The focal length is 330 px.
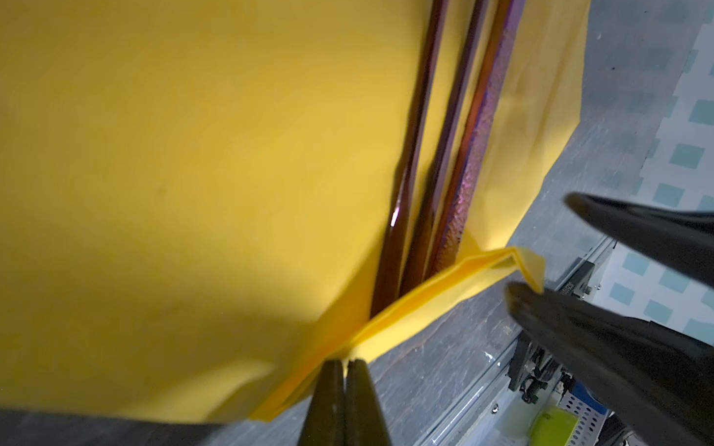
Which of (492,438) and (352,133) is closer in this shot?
(352,133)

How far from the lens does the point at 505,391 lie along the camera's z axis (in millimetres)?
348

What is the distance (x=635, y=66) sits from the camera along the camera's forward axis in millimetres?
256

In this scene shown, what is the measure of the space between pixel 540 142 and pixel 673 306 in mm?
606

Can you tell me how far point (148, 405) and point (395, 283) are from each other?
0.077m

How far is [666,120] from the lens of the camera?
0.512 meters

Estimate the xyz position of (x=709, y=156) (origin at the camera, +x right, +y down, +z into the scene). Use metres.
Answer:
(0.507, -0.092, 0.491)

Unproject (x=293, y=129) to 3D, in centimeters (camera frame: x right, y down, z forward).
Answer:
(-1.3, -1.8, 6.6)

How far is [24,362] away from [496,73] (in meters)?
0.132

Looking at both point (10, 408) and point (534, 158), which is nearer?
point (10, 408)

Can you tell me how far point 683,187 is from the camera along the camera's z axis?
0.521 meters

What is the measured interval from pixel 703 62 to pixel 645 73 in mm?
301

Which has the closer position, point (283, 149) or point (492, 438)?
point (283, 149)

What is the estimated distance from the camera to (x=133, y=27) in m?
0.042

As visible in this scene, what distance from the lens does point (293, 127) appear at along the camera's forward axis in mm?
66

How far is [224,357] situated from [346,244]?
0.130 ft

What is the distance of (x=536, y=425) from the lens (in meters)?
0.650

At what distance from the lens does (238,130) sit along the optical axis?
0.058 metres

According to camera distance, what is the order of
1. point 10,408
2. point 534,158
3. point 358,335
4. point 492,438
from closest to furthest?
point 10,408, point 358,335, point 534,158, point 492,438

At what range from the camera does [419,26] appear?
0.261 ft

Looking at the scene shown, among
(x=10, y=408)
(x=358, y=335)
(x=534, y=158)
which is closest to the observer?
(x=10, y=408)

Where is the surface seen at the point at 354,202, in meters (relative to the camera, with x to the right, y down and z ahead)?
(-0.001, -0.006, 0.089)

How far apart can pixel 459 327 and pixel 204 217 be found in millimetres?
166
